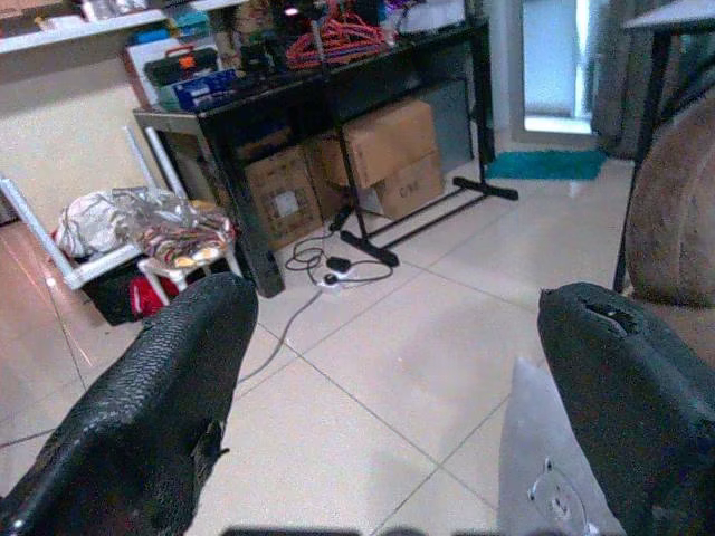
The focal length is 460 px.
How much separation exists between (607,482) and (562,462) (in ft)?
1.843

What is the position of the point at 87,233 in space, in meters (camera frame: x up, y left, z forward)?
(0.121, 0.984, 1.595)

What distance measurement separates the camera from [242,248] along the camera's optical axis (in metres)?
1.563

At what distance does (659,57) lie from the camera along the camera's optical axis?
95.3cm

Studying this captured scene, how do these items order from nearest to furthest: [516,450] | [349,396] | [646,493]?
1. [646,493]
2. [516,450]
3. [349,396]

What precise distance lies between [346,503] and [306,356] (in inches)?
18.62

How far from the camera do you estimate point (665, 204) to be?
0.668 meters

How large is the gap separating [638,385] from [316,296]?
60.47 inches

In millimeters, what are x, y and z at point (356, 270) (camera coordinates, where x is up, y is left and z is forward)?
(-10, 31, 1663)

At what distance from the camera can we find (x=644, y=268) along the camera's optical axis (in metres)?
0.710

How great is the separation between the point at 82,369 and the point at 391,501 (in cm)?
117.6

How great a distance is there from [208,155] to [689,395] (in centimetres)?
147.0

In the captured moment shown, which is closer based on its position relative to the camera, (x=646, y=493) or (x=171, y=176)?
(x=646, y=493)

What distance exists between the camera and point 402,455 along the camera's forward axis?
1.020 metres

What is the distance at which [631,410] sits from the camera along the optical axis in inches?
2.83

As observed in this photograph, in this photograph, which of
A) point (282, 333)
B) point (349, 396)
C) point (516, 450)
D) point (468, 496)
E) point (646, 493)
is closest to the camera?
point (646, 493)

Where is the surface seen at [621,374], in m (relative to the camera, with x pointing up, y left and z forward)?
(-0.017, -0.040, 0.072)

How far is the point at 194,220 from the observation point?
1.417 m

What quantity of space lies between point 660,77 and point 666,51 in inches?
1.96

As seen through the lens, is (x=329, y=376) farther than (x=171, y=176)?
No

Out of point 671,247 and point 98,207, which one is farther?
point 98,207

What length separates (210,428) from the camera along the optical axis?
0.070m

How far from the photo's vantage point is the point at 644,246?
2.291ft
